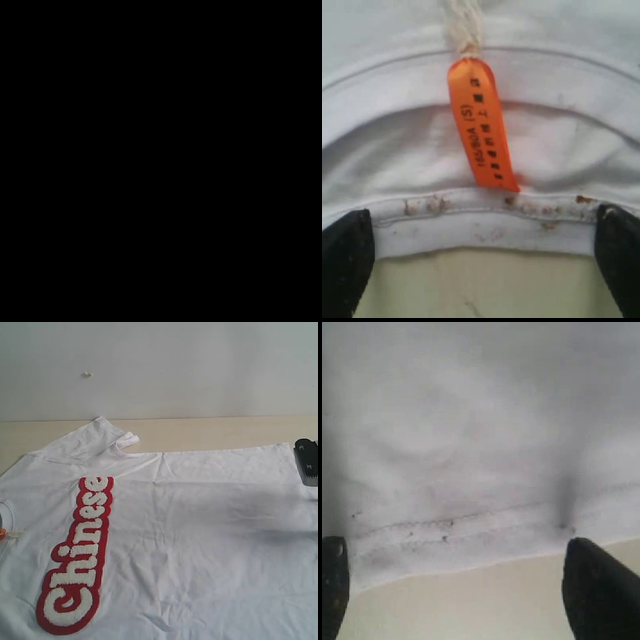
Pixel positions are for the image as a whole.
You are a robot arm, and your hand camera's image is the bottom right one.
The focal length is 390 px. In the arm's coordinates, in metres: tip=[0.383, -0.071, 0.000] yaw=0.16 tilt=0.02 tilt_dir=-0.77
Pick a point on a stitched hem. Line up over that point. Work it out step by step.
Stitched hem: at (442, 536)
Where the gripper would land: (453, 527)
Gap right in the picture: about -0.005 m
Gap up in the picture: about -0.003 m
Picture right, in the arm's axes = (cos(yaw), sin(yaw)) = (cos(0.16), sin(0.16)) = (0.987, 0.159)
Picture up, in the arm's axes = (-sin(yaw), cos(yaw)) = (-0.159, 0.987)
Move = gap right * picture right + gap up * picture up = -0.005 * (0.987, 0.159) + (-0.003) * (-0.159, 0.987) = (-0.004, -0.004) m
Target = tip + move = (0.383, -0.071) + (-0.004, -0.004) = (0.379, -0.075) m
Distance to move = sqrt((-0.004)^2 + (-0.004)^2) = 0.006 m
Already lined up (within 0.02 m)? 0.006 < 0.02, so yes
